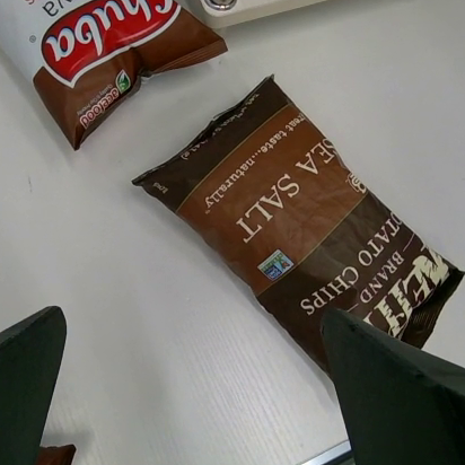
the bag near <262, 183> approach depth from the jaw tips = 192 mm
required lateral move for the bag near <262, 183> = Right
